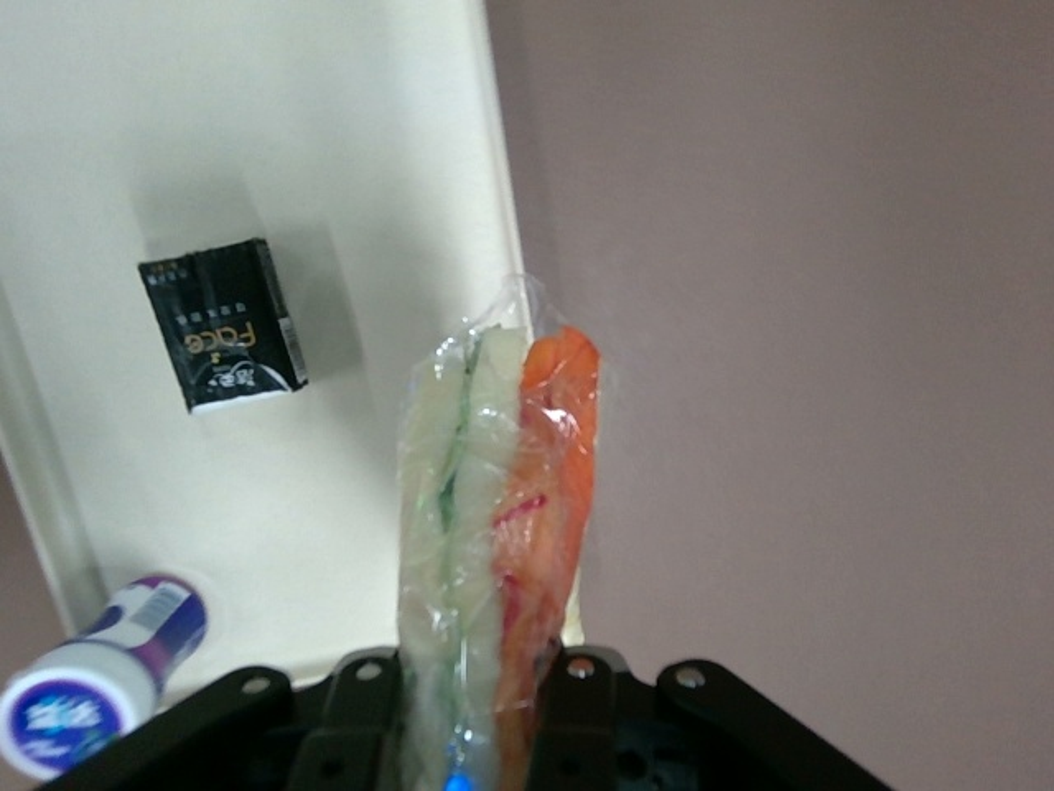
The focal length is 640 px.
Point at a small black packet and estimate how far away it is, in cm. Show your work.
Location: (223, 325)
Endpoints: (201, 251), (249, 398)
Size in pixels = √((249 − 201)² + (398 − 251)²) = 155 px
Actual size ≈ 6.9 cm
Depth = focal length × actual size / size in pixels = 640 × 6.9 / 155 = 28.5 cm
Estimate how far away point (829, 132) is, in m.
0.327
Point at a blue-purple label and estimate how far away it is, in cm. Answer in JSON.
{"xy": [88, 692], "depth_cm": 26.1}
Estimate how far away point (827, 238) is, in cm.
33.8
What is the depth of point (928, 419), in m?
0.367
